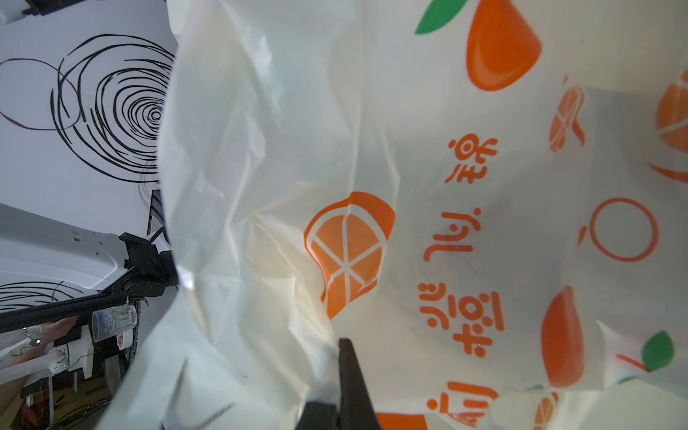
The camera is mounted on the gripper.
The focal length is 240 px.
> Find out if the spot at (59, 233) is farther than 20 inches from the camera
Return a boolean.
false
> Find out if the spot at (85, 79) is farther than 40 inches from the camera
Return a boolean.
false
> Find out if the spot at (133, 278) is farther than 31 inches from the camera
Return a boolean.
false
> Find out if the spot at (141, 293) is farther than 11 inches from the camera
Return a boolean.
true
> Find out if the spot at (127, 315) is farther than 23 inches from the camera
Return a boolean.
true
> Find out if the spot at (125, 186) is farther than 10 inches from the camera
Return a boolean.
true
